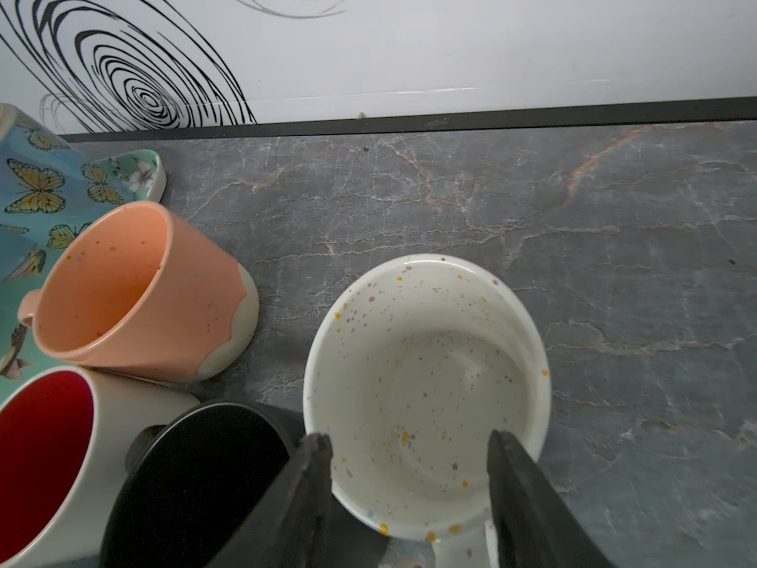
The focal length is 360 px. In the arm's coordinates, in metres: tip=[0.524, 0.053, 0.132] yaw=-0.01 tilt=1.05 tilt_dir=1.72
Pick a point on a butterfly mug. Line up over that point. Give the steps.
Butterfly mug: at (13, 182)
Spot straight below the gripper: (462, 468)
Offset right in the image ≈ -0.327 m
Offset up in the image ≈ 0.186 m
Image right, in the arm's axes = (cos(yaw), sin(yaw)) = (cos(-0.01), sin(-0.01)) = (1.000, -0.010)
Image up, in the arm's axes = (-sin(yaw), cos(yaw)) = (0.010, 1.000)
Move = offset right * image right + offset up * image up = -0.327 * (1.000, -0.010) + 0.186 * (0.010, 1.000) = (-0.325, 0.189) m
Target = tip + move = (0.524, 0.053) + (-0.325, 0.189) = (0.199, 0.242) m
Distance to move = sqrt((-0.325)^2 + 0.189^2) = 0.376 m
Lined up already (within 0.02 m)? 0.376 >= 0.02, so no
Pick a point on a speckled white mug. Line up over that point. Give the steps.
Speckled white mug: at (423, 388)
Spot straight below the gripper: (462, 468)
Offset right in the image ≈ -0.019 m
Offset up in the image ≈ 0.039 m
Image right, in the arm's axes = (cos(yaw), sin(yaw)) = (cos(-0.01), sin(-0.01)) = (1.000, -0.010)
Image up, in the arm's axes = (-sin(yaw), cos(yaw)) = (0.010, 1.000)
Move = offset right * image right + offset up * image up = -0.019 * (1.000, -0.010) + 0.039 * (0.010, 1.000) = (-0.019, 0.039) m
Target = tip + move = (0.524, 0.053) + (-0.019, 0.039) = (0.505, 0.092) m
Distance to move = sqrt((-0.019)^2 + 0.039^2) = 0.043 m
Lined up already (within 0.02 m)? 0.043 >= 0.02, so no
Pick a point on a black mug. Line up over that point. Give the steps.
Black mug: at (196, 481)
Spot straight below the gripper: (462, 468)
Offset right in the image ≈ -0.111 m
Offset up in the image ≈ -0.005 m
Image right, in the arm's axes = (cos(yaw), sin(yaw)) = (cos(-0.01), sin(-0.01)) = (1.000, -0.010)
Image up, in the arm's axes = (-sin(yaw), cos(yaw)) = (0.010, 1.000)
Move = offset right * image right + offset up * image up = -0.111 * (1.000, -0.010) + (-0.005) * (0.010, 1.000) = (-0.111, -0.004) m
Target = tip + move = (0.524, 0.053) + (-0.111, -0.004) = (0.413, 0.049) m
Distance to move = sqrt((-0.111)^2 + (-0.004)^2) = 0.111 m
Lined up already (within 0.02 m)? 0.111 >= 0.02, so no
